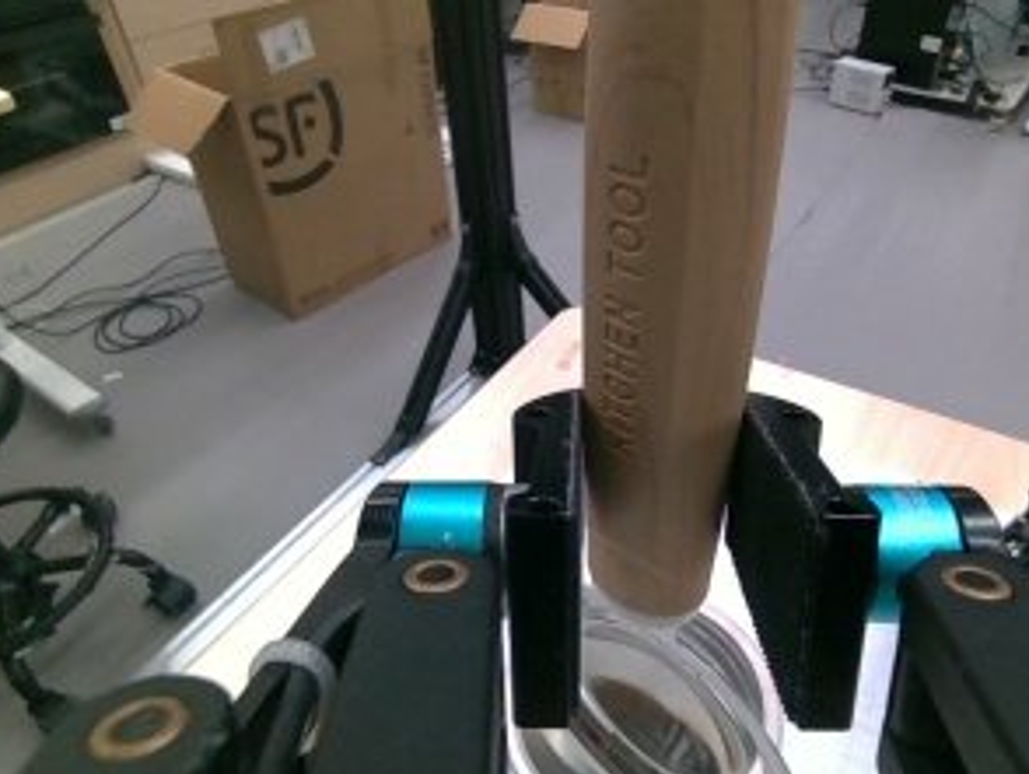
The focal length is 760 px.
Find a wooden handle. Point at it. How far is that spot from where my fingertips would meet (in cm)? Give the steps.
Where the fingertips would meet: pixel (649, 470), depth: about 11.4 cm
Wooden handle: pixel (691, 57), depth: about 7.3 cm
Forward = object depth - fingertip depth = 7.3 - 11.4 = -4.1 cm
Right of the fingertips: about 0.1 cm
Down from the fingertips: about -4.2 cm
Total distance = sqrt(forward^2 + right^2 + down^2) = sqrt((-4.1)^2 + 0.1^2 + (-4.2)^2) = 5.9 cm
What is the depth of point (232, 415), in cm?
153.6
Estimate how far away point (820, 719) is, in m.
0.083
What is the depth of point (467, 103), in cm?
125.5
